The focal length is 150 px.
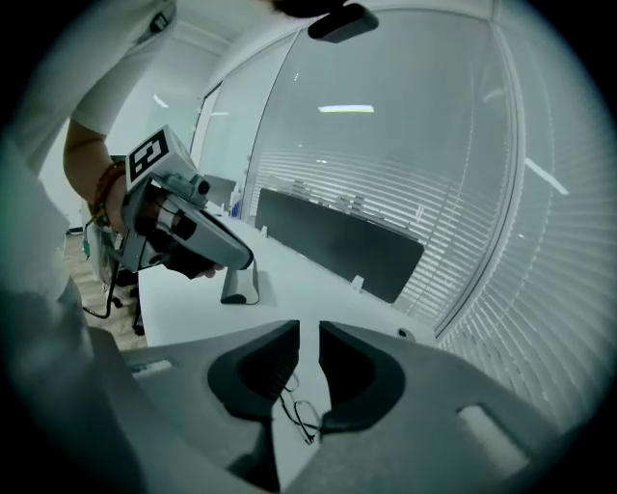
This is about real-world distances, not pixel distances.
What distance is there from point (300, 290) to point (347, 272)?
0.639 ft

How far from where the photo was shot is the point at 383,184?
0.46m

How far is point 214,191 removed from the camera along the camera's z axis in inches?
44.46

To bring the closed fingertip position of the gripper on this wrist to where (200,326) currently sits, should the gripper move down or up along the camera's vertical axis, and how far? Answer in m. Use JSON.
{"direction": "down", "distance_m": 0.115}

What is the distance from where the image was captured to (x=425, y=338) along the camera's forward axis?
1.148ft

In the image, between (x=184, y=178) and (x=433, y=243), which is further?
(x=433, y=243)

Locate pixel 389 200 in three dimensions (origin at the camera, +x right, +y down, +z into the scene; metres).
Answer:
(0.280, -0.168, 0.455)

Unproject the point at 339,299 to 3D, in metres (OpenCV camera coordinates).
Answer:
(0.100, 0.168, 0.457)

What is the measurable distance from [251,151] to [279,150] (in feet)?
0.84

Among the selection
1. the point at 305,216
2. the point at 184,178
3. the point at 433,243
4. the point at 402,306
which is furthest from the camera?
the point at 305,216

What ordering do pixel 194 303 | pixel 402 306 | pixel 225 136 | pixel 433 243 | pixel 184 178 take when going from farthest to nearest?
pixel 225 136, pixel 402 306, pixel 433 243, pixel 194 303, pixel 184 178

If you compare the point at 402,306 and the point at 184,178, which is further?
the point at 402,306

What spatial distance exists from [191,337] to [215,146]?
5.359 ft

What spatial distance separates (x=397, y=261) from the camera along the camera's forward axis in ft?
1.40

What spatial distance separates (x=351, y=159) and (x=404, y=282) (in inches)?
18.99

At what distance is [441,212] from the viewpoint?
0.37 m

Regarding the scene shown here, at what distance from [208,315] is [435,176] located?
75.4cm

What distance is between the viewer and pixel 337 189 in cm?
54.5

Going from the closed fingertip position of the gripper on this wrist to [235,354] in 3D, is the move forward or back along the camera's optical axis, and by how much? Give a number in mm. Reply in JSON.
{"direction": "back", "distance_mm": 53}

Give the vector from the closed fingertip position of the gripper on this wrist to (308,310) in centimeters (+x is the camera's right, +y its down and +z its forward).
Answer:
(0.3, 11.8, 27.9)

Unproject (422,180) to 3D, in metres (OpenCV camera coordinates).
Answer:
(0.374, -0.223, 0.384)

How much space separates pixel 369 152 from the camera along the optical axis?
45.8 cm

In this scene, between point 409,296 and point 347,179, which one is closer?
point 409,296

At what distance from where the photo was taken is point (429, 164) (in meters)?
0.36

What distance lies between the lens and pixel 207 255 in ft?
0.41

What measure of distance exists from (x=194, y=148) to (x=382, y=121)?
2.54 m

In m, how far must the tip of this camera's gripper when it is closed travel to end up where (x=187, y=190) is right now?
0.18
